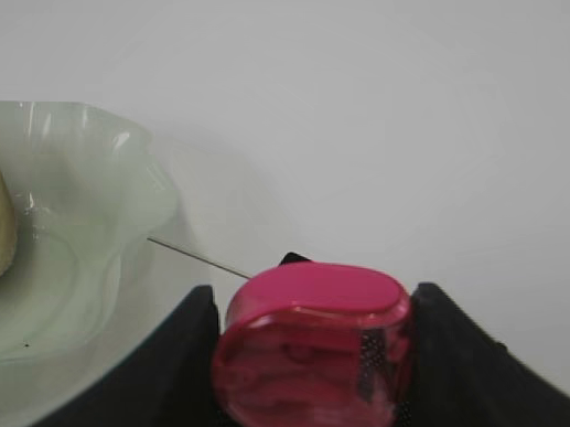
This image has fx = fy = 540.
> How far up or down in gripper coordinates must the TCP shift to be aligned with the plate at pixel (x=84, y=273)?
You'd move 10.3 centimeters down.
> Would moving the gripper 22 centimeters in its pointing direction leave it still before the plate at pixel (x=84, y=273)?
no
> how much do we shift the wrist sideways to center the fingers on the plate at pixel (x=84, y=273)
Close to 12.9 centimeters to the left.
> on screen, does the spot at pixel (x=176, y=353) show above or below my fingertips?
The spot at pixel (x=176, y=353) appears below the fingertips in the picture.
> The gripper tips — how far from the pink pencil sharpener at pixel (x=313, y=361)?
2.1 centimeters away.
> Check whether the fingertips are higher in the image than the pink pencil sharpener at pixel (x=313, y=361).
Yes.
